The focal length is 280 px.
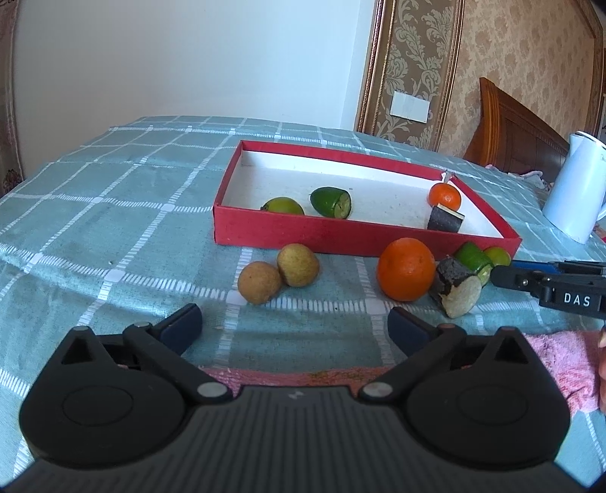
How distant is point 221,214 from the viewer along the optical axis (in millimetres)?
195

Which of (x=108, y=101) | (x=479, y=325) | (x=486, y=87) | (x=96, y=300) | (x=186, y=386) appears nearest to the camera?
(x=186, y=386)

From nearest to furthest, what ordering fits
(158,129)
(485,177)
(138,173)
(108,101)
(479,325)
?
1. (479,325)
2. (138,173)
3. (158,129)
4. (485,177)
5. (108,101)

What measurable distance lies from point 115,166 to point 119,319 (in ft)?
0.900

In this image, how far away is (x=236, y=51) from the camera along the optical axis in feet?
2.312

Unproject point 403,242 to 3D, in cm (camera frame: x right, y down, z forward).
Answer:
(7.2, 0.2, 17.8)

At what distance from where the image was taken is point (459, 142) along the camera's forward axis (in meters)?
1.070

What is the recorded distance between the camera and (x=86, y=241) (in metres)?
0.187

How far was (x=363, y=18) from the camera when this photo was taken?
0.697 meters

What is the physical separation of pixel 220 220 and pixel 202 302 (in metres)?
0.064

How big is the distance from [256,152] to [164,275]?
0.733 feet

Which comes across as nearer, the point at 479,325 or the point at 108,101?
the point at 479,325

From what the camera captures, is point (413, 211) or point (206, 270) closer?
point (206, 270)

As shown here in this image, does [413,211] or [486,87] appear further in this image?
[486,87]

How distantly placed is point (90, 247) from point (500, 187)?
763mm

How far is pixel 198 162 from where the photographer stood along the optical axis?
355 millimetres

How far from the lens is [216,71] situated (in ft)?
2.376

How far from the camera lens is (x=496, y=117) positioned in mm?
924

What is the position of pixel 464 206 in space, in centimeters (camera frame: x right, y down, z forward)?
(23.4, -4.6, 34.0)

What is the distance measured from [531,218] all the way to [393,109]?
617mm

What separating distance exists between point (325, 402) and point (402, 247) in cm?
13.8

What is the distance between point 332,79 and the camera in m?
0.831

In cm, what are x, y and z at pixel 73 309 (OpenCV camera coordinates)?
(-13.8, 4.4, 13.2)
